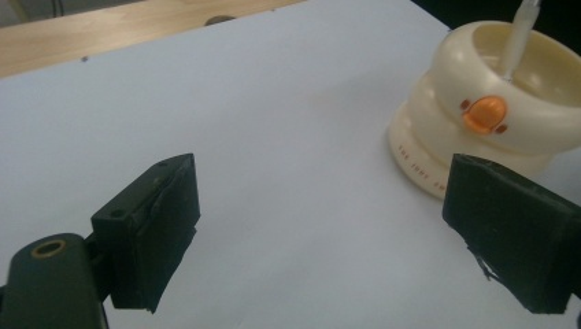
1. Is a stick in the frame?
Yes
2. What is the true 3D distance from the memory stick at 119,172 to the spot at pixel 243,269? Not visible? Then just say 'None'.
None
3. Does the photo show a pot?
Yes
